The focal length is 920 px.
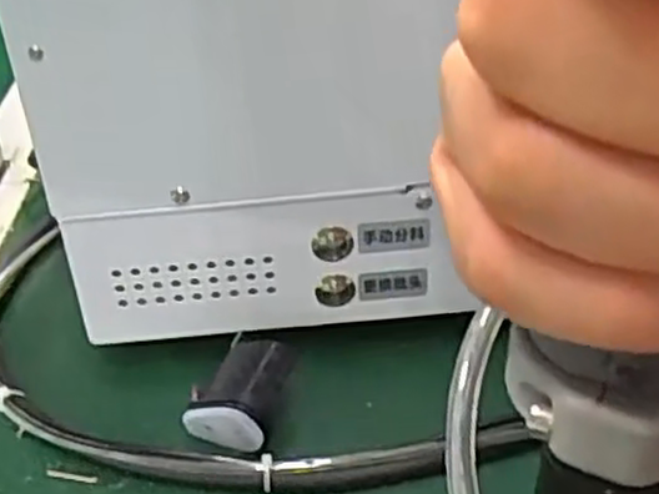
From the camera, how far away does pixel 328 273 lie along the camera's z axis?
392mm

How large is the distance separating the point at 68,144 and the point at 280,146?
8.2cm

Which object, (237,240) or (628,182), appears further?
(237,240)

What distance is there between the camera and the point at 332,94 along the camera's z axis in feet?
1.168

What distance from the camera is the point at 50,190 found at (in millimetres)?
356

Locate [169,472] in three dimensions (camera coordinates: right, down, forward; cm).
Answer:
(-6.2, 8.7, 35.2)

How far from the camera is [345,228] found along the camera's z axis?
0.380 meters

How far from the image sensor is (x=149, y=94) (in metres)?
0.344

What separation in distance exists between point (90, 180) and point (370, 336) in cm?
13.9

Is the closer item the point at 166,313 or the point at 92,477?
the point at 92,477

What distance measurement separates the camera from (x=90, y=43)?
0.327 meters

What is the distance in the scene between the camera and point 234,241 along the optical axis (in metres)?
0.379

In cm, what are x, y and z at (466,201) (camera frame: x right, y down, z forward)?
(2.2, -0.7, 14.6)

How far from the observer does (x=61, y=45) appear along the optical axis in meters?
0.324

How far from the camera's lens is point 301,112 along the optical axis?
0.358 metres

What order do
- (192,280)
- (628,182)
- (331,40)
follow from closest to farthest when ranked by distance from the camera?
(628,182), (331,40), (192,280)

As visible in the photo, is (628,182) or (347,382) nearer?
(628,182)

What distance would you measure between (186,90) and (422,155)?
9.6cm

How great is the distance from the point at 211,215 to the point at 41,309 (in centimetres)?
13.8

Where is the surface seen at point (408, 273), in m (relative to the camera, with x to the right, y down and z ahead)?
(0.034, 0.011, 0.395)

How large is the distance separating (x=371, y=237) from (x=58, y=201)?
0.128 meters

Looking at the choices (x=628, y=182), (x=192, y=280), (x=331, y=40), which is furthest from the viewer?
(x=192, y=280)

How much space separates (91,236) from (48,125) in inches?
2.10
